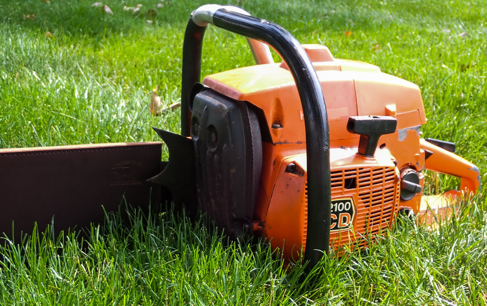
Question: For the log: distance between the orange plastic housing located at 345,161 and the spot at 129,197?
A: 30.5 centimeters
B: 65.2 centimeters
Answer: A

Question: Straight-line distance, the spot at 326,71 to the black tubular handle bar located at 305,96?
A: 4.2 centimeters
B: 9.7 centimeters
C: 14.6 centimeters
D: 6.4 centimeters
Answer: C

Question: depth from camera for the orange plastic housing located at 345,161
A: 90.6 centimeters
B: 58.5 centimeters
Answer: A

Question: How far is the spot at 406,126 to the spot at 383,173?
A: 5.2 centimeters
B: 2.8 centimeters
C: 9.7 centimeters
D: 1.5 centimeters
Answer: C

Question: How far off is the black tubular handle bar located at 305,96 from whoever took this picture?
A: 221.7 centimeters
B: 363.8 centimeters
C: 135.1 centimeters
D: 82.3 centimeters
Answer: D

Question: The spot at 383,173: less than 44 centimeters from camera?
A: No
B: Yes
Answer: A

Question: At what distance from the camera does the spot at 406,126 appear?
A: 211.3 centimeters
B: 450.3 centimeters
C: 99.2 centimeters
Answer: C

